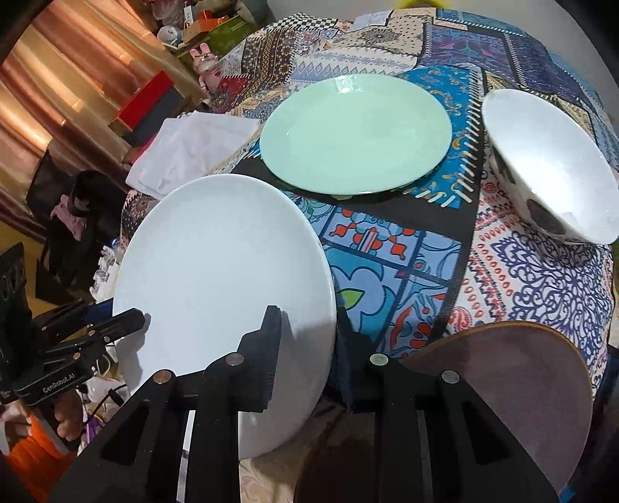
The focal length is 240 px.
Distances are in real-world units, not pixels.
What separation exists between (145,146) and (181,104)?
10.74 inches

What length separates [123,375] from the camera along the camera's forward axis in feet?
0.457

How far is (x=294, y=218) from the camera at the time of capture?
0.127 meters

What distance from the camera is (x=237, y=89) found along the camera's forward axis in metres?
0.632

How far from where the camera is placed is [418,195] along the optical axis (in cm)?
15.6

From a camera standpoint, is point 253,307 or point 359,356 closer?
point 359,356

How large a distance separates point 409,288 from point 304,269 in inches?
2.52

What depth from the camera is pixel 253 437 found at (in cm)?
10.0

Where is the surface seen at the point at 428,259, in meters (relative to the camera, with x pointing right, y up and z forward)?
(0.077, -0.001, 0.132)

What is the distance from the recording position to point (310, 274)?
0.119m

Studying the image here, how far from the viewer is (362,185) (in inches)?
6.54

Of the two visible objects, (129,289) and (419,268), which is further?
(129,289)

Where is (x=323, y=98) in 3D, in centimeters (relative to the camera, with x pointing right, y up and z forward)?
(2.3, 18.1, 23.0)

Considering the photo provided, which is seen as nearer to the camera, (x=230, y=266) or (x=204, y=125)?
(x=230, y=266)

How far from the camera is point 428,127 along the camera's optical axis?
17.2 centimetres

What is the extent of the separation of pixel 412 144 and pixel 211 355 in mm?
231

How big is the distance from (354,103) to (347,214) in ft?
0.477

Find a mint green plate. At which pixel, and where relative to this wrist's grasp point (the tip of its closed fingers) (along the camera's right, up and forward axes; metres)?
[354, 132], offset (0.048, 0.155, 0.073)

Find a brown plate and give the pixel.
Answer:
[503,387]
